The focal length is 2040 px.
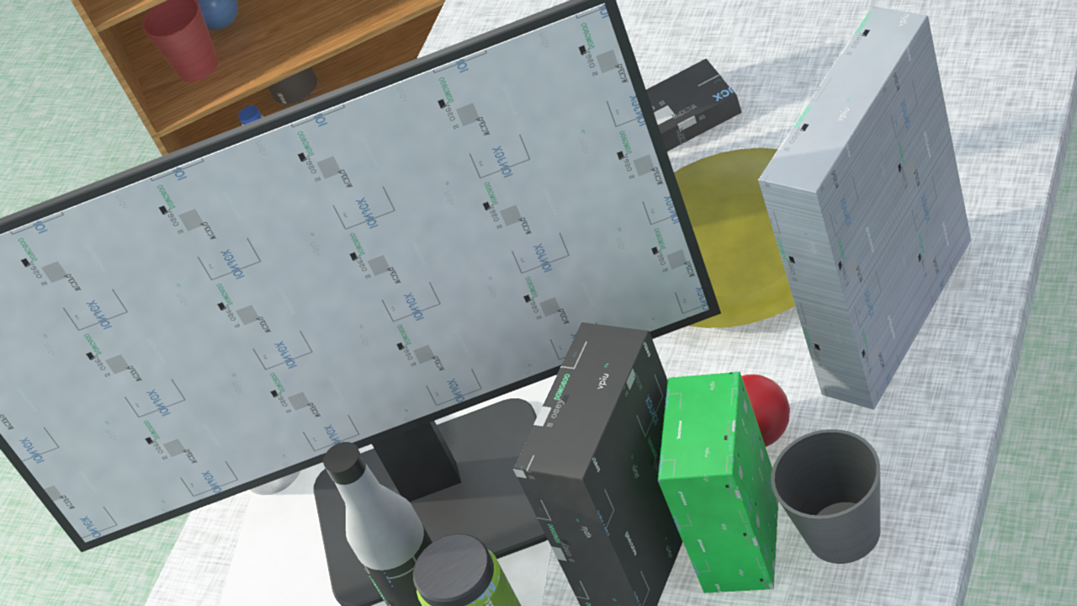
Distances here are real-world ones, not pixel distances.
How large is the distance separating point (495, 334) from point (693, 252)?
7.11 inches

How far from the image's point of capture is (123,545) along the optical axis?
9.406 feet

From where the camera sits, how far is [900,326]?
179.2 centimetres

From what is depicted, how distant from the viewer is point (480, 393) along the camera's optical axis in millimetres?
1762

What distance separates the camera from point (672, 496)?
161.0cm

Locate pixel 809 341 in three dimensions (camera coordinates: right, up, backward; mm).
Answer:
(233, -33, -1757)

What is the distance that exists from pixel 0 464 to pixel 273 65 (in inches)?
29.54

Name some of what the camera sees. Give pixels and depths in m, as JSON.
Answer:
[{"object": "cup", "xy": [829, 488], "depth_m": 1.718}]

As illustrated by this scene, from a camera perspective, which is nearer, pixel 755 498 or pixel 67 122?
pixel 755 498

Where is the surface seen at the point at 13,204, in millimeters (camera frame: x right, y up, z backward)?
(-887, 166, -3448)

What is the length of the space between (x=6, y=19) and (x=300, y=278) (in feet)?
7.871

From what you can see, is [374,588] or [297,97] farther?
[297,97]

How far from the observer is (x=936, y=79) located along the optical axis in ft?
5.680

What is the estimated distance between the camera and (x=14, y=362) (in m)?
1.619

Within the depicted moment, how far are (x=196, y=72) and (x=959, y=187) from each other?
134.3 cm

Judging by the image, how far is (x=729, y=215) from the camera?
6.518 feet

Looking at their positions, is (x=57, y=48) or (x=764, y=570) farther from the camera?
(x=57, y=48)

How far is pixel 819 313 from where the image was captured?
1.716 metres
